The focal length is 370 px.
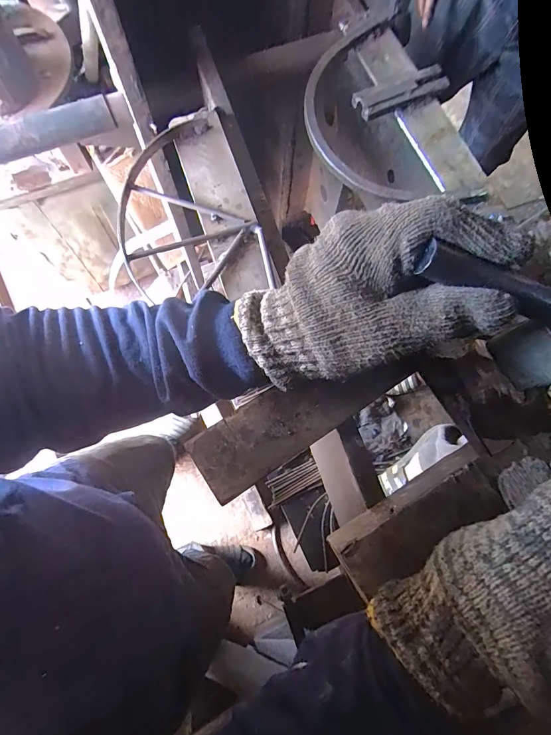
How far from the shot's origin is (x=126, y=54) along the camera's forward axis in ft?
1.062

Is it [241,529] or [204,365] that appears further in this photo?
[241,529]

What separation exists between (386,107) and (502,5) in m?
0.617

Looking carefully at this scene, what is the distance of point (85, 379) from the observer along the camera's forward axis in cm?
25.1

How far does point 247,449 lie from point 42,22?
68.9 cm

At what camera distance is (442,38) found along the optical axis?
0.765 meters

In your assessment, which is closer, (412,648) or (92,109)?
(412,648)

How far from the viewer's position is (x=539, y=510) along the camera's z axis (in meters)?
0.163

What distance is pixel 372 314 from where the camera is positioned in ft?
0.617

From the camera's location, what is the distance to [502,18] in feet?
2.331

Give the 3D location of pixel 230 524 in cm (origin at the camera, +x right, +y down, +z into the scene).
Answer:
(-14.1, 49.6, 116.7)

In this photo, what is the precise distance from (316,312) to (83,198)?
3.164ft

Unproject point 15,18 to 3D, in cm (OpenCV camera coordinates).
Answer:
(-35.7, -47.8, 50.8)

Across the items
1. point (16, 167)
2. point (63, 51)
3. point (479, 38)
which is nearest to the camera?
point (63, 51)

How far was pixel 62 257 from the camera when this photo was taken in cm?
106.0

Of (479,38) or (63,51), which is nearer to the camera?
(63,51)

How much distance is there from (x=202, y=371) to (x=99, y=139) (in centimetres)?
64.0

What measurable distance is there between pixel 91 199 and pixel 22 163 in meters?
0.152

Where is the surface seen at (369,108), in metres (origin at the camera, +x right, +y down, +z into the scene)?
(0.094, -0.258, 0.368)

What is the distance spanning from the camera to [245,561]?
1.113 metres

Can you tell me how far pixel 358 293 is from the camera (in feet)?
0.614

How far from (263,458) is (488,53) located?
0.996m

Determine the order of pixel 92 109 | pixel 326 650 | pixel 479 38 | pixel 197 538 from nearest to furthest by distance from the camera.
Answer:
1. pixel 326 650
2. pixel 92 109
3. pixel 479 38
4. pixel 197 538
